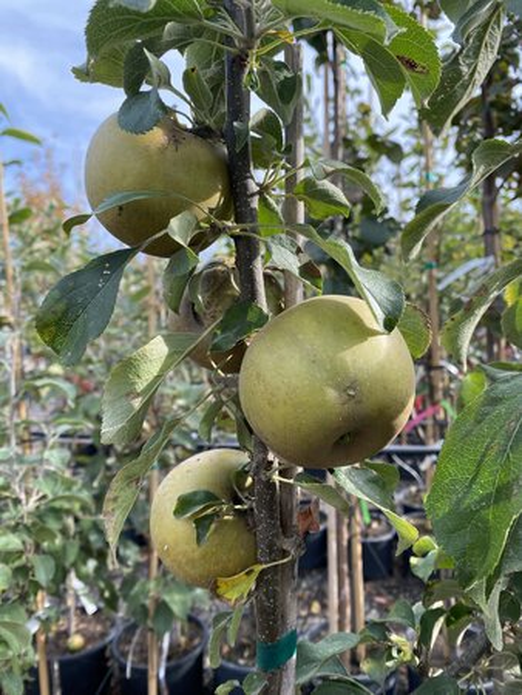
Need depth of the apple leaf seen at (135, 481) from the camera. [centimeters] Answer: 42.5 centimeters
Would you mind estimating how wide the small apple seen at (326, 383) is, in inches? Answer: 2.8 inches
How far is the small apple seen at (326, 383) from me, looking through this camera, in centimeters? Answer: 39.4 centimeters
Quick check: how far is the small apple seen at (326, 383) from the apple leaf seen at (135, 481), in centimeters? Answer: 9.8 centimeters
